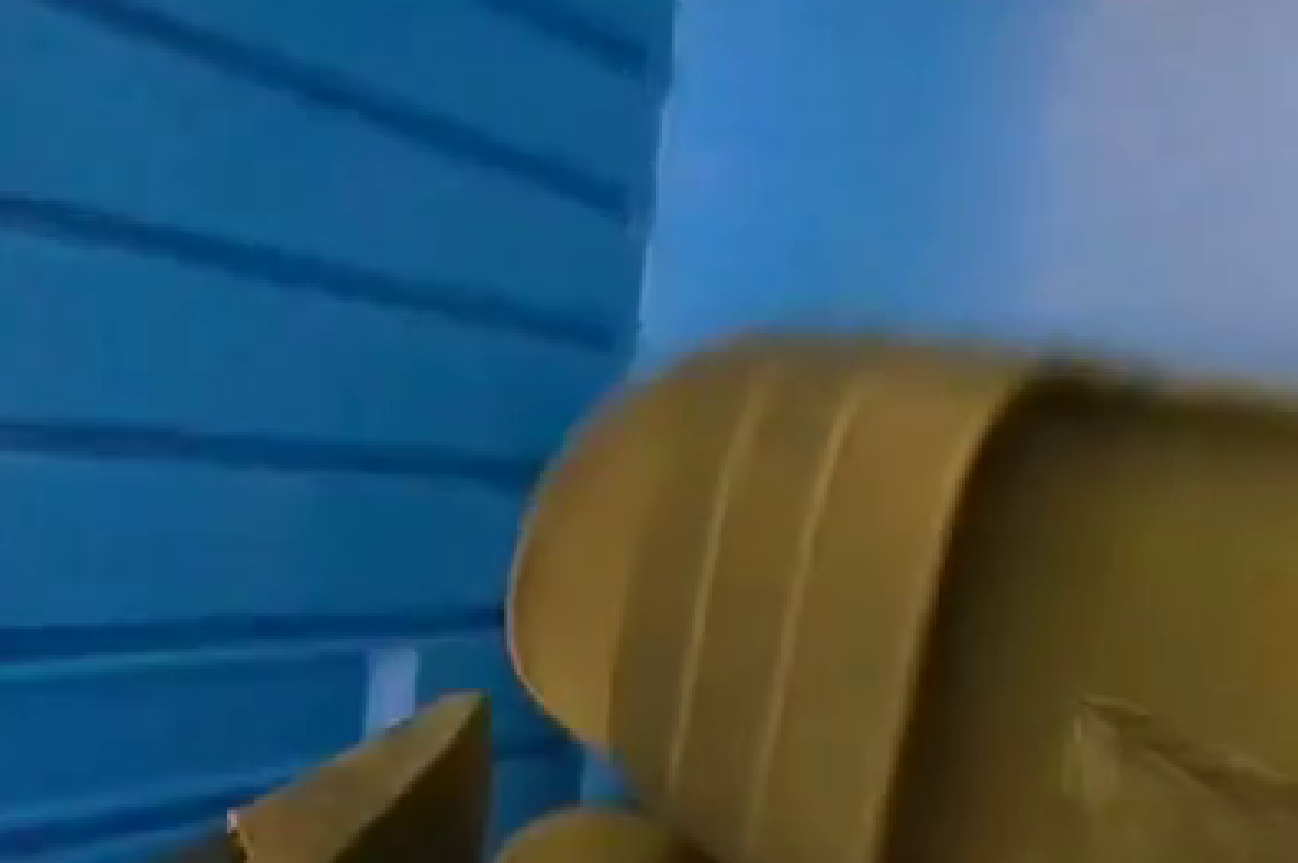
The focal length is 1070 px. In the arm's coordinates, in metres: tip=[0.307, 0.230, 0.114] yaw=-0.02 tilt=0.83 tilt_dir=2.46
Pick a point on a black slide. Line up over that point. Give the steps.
Black slide: pixel (1006, 693)
Spot straight below the gripper: (1034, 710)
Offset right in the picture ~ -0.004 m
Offset up in the picture ~ 0.003 m
Picture right, in the arm's axes = (cos(yaw), sin(yaw)) = (cos(-0.02), sin(-0.02)) = (1.000, -0.020)
Picture up, in the arm's axes = (-sin(yaw), cos(yaw)) = (0.020, 1.000)
Move = offset right * picture right + offset up * picture up = -0.004 * (1.000, -0.020) + 0.003 * (0.020, 1.000) = (-0.004, 0.003) m
Goal = tip + move = (0.307, 0.230) + (-0.004, 0.003) = (0.303, 0.233) m
Length of the move = sqrt((-0.004)**2 + 0.003**2) = 0.005 m
Already lined up (within 0.02 m)? 0.005 < 0.02, so yes
